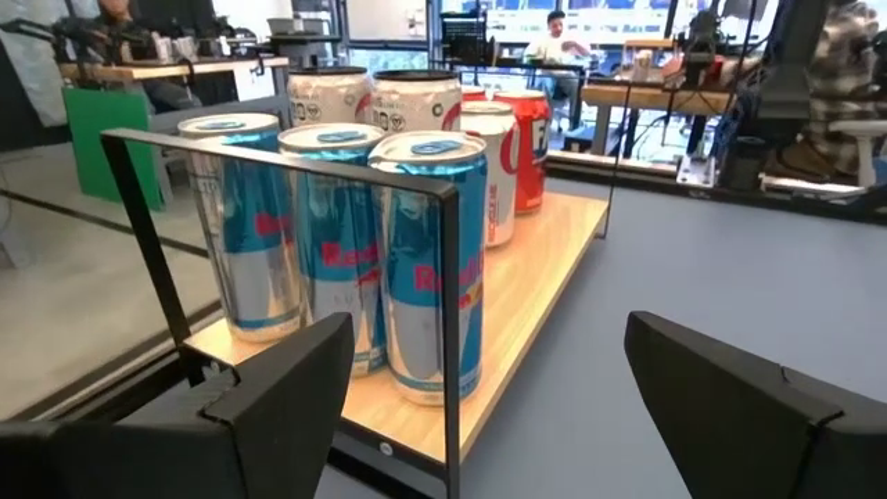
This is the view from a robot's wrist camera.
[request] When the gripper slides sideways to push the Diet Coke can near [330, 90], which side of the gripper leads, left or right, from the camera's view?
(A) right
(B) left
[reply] (B)
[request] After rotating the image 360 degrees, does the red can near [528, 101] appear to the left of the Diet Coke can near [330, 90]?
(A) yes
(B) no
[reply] (B)
